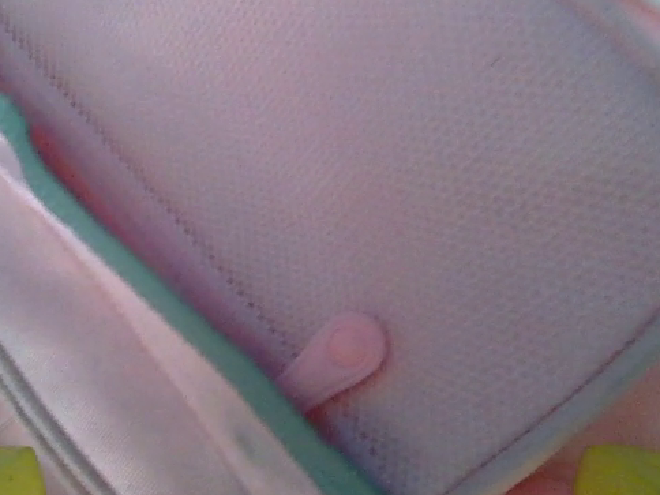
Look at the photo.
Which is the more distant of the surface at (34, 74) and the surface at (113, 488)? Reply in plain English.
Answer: The surface at (34, 74) is more distant.
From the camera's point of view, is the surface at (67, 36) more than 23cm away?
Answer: no
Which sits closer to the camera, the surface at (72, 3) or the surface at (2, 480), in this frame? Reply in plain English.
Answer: The surface at (2, 480) is in front.
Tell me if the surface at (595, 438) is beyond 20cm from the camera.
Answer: no
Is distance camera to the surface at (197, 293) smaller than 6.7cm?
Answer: no
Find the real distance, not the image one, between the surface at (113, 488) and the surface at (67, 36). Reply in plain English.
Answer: About 11.4cm, straight-line.
